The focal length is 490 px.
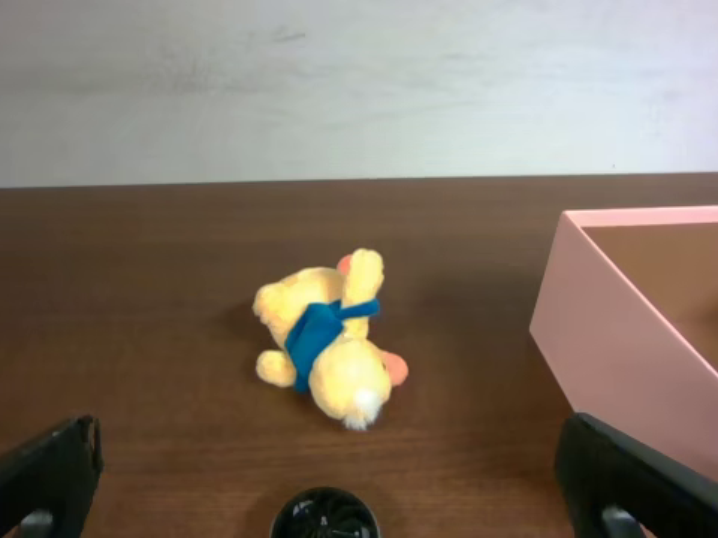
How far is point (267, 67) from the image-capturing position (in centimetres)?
54.9

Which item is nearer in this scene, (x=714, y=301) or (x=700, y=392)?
(x=700, y=392)

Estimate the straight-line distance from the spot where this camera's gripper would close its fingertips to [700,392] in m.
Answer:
0.190

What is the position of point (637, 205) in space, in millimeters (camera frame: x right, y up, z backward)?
(321, 73, -576)

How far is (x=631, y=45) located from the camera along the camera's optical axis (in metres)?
0.559

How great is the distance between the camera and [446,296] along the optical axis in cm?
42.3

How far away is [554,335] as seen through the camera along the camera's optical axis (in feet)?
1.135

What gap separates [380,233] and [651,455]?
1.449 feet

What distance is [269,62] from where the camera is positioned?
54.6 centimetres

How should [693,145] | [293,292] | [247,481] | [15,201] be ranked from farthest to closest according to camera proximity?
1. [693,145]
2. [15,201]
3. [293,292]
4. [247,481]

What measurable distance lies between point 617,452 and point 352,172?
57.1 cm

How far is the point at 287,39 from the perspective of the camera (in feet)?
1.751

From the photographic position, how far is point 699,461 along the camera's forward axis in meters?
0.213

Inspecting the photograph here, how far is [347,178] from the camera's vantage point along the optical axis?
0.630 metres

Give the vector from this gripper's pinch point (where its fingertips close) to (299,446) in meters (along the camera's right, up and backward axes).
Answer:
(-0.030, -0.074, -0.198)

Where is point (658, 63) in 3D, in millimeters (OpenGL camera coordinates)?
(342, 235, -571)

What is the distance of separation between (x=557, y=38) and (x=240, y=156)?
391 millimetres

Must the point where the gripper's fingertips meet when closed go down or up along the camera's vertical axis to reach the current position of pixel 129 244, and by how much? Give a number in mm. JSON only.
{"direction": "up", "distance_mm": 60}

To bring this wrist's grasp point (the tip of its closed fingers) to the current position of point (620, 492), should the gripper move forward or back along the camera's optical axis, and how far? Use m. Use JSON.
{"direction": "back", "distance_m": 0.017}

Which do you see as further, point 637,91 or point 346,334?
point 637,91

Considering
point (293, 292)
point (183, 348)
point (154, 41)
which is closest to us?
point (293, 292)

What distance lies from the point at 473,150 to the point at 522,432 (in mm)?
404

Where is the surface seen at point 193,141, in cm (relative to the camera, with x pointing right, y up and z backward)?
(-20.5, 15.8, -59.0)

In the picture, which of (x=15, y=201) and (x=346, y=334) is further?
(x=15, y=201)

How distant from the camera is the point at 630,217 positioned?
33.0cm

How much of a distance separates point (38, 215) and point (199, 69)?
0.252 m

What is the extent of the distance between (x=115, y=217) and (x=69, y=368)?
243 millimetres
